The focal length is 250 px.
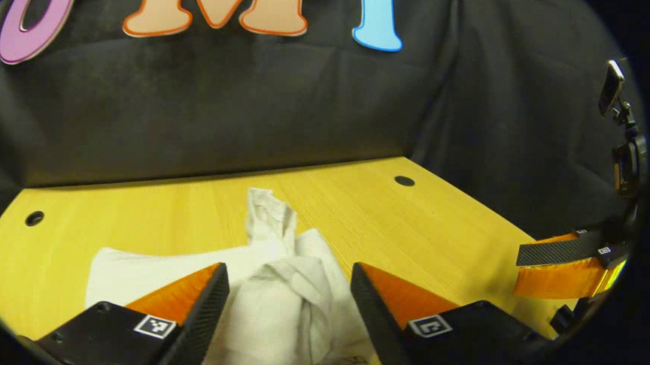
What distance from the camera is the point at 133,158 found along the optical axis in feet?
1.15

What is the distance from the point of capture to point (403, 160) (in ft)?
2.38

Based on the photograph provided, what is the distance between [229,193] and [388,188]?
351mm

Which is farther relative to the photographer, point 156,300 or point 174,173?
point 174,173

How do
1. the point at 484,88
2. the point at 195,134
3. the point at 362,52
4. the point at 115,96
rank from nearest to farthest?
the point at 115,96 < the point at 195,134 < the point at 362,52 < the point at 484,88

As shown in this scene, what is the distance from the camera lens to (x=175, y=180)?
42.8 centimetres

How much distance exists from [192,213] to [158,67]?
0.29 meters

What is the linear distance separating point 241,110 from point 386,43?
0.39m

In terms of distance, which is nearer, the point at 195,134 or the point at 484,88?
the point at 195,134

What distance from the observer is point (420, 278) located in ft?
1.03

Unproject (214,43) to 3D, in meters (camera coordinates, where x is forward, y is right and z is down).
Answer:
(0.311, -0.178, -0.266)

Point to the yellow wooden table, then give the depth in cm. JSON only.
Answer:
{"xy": [150, 216], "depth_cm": 32.2}

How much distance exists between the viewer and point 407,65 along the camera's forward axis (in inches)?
21.73

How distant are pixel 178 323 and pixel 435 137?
831 millimetres

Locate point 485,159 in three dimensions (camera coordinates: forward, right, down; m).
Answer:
(0.708, 0.569, -0.079)

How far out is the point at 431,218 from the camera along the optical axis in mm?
460

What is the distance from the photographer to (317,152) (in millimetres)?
568

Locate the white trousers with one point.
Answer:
(277,314)

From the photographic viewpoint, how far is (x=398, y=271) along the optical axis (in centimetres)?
32.3
